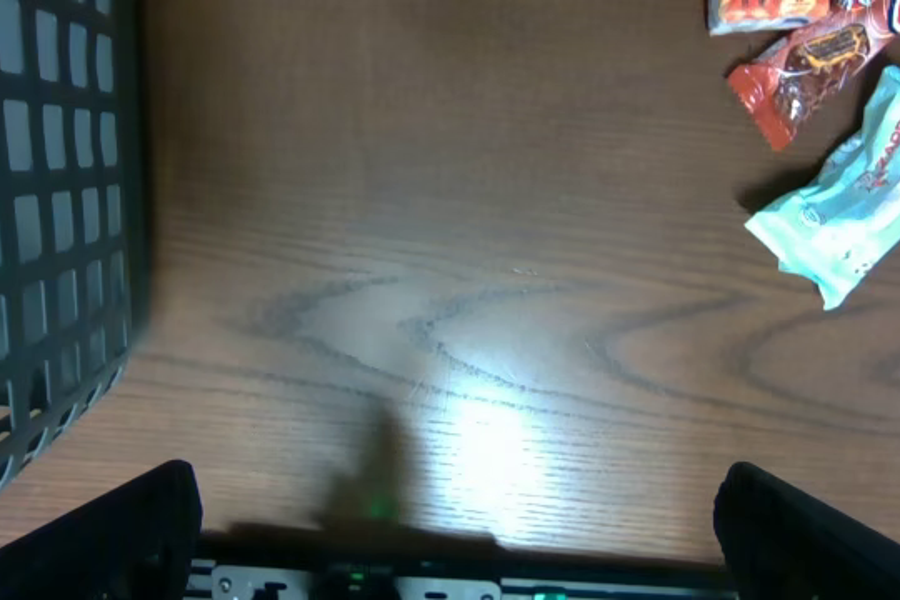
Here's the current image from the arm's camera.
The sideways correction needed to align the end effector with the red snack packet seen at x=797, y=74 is 188 mm right.
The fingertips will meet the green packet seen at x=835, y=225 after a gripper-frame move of 211 mm right, 21 mm down and 215 mm forward.
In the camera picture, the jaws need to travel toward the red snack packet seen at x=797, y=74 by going up.
